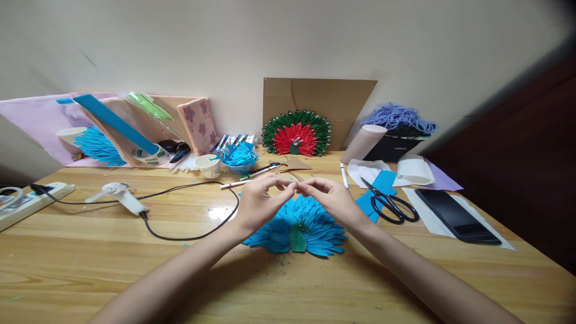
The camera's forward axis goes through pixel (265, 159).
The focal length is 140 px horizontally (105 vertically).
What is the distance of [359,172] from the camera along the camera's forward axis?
456 mm

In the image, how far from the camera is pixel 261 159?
1.643 feet

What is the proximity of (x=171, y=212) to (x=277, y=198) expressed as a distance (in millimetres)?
289

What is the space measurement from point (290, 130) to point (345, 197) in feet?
1.150

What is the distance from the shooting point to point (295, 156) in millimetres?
524

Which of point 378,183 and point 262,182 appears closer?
point 262,182

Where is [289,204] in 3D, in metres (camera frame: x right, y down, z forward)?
(0.059, 0.146, 0.345)

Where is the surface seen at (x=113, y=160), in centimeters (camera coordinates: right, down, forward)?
(-49.7, 0.3, 46.6)

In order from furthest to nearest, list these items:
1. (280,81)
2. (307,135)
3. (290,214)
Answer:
(307,135) > (280,81) > (290,214)

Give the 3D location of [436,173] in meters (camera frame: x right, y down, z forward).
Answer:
(0.545, 0.061, 0.454)

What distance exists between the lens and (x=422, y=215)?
0.341 metres

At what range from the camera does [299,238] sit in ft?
0.925

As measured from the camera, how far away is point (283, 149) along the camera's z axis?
0.526m

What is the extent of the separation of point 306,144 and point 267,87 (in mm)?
267

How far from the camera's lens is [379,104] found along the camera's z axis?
45.2 cm

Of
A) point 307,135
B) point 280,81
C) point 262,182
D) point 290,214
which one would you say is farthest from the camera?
point 307,135

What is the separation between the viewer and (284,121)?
481mm

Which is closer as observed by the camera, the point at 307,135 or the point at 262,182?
the point at 262,182

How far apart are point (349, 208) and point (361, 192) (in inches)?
9.33

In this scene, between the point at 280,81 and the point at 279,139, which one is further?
the point at 279,139

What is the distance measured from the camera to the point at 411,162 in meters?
0.469

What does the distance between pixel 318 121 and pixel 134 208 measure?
581mm

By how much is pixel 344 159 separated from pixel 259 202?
42.3 cm
